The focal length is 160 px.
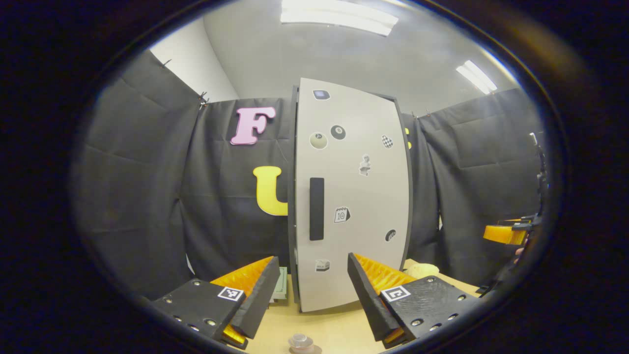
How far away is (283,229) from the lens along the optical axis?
33.04 inches

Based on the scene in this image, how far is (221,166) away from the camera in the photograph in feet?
2.851

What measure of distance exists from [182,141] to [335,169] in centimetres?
105.6

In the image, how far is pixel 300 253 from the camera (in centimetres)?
38.6

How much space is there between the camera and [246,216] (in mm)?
827

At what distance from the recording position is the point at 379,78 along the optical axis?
212.3cm

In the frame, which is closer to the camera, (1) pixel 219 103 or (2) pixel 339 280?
(2) pixel 339 280

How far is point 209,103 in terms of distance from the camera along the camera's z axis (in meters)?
0.963

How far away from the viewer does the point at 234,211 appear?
820 mm

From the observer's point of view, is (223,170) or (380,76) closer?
(223,170)

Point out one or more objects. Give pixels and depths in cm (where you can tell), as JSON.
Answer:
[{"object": "cabinet door", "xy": [354, 196], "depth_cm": 42.5}, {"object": "coaster", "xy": [300, 342]}]

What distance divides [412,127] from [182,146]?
5.805 ft

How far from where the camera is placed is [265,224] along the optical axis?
0.833m

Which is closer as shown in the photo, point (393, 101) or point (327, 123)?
point (327, 123)

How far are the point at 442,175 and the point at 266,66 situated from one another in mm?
3106

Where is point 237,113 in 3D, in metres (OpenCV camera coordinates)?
(-0.580, -0.572, 0.998)

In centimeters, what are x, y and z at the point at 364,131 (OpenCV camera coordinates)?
(16.2, -17.3, 45.9)

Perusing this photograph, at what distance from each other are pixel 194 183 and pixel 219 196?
0.681 feet
